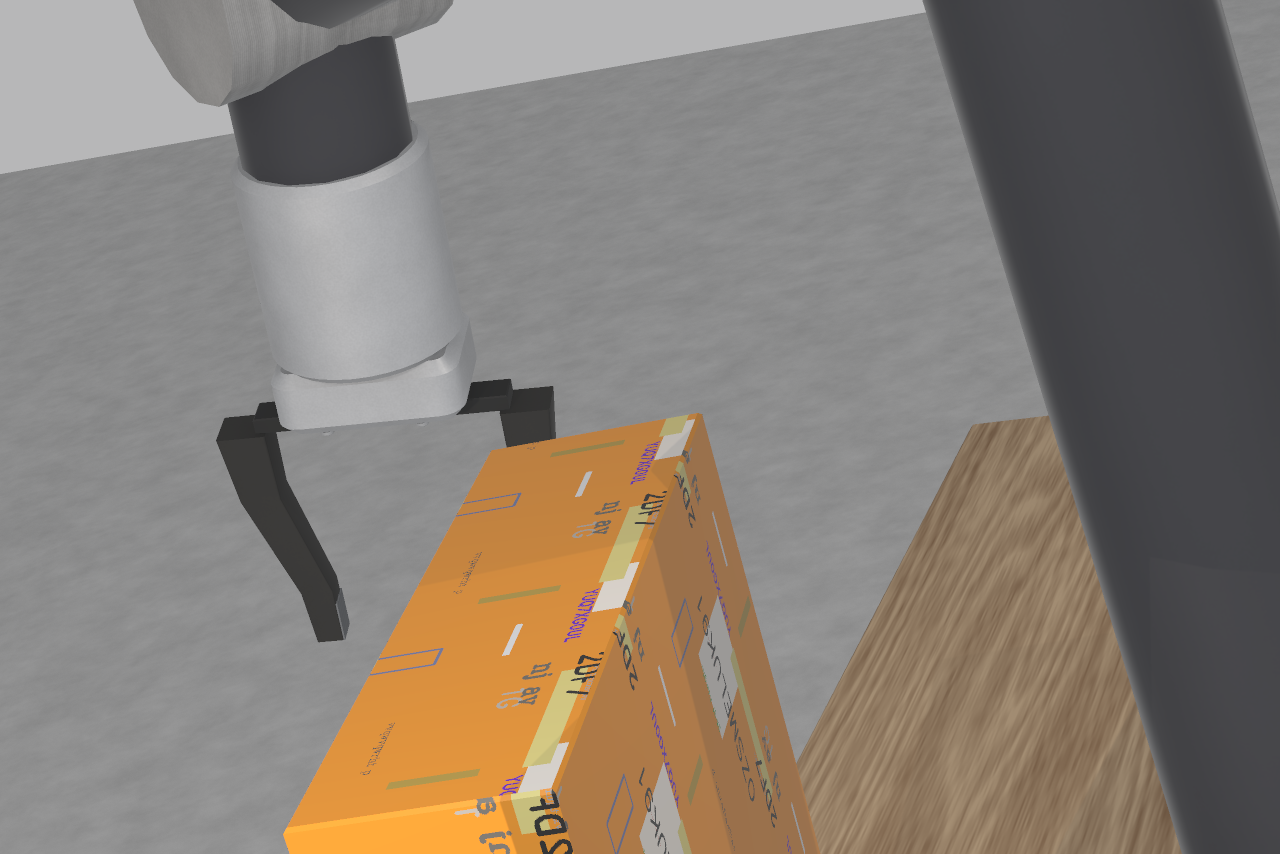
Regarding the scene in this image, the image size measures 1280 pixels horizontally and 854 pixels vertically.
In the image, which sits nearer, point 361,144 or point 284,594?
point 361,144

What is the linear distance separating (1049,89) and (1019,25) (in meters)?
0.014

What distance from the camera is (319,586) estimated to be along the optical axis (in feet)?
3.518

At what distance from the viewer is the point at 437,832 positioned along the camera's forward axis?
1.758ft

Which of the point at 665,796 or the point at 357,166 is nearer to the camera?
the point at 665,796

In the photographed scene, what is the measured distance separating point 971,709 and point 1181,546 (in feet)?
1.760

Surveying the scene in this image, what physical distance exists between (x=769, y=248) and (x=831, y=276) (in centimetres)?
21.5

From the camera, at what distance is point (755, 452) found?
3.498 meters

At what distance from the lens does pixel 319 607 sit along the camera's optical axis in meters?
1.077

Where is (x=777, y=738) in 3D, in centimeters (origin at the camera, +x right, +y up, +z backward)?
(3.3, -7.6, -71.0)

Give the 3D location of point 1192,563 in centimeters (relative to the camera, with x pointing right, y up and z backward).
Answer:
(11.7, -2.9, -61.9)

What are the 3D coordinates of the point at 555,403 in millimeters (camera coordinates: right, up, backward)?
(-111, 31, -3850)

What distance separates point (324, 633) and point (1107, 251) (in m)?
0.538

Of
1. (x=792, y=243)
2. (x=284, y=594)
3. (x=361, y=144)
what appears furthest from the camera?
(x=792, y=243)

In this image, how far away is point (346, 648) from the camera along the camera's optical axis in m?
3.262

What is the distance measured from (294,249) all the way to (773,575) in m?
2.198

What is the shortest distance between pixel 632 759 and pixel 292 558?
0.501m

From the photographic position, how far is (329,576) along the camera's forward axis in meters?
1.075

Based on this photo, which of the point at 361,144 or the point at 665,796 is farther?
the point at 361,144

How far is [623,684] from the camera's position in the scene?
1.919 feet

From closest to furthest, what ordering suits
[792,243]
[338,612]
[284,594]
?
[338,612] → [284,594] → [792,243]

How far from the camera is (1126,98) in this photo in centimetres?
59.2

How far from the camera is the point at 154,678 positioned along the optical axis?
3.325 meters
